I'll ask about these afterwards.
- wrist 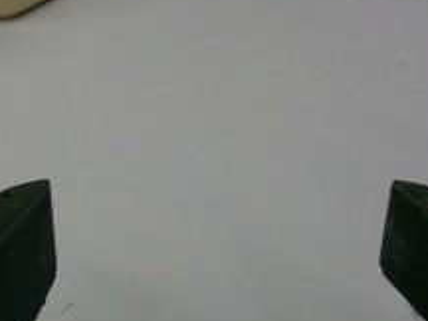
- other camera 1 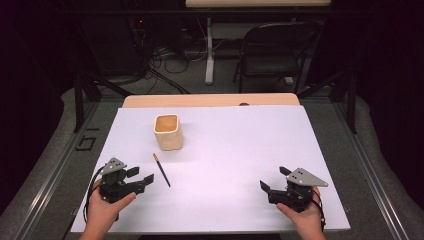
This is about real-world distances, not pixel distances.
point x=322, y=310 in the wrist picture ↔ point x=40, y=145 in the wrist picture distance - 6.6 inches
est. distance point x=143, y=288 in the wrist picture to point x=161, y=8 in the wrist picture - 10.9 inches
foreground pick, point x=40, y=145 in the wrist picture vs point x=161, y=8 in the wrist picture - point x=40, y=145 in the wrist picture
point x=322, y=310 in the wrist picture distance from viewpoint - 6.6 inches
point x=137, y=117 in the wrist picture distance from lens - 10.2 inches
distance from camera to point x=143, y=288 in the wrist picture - 6.8 inches
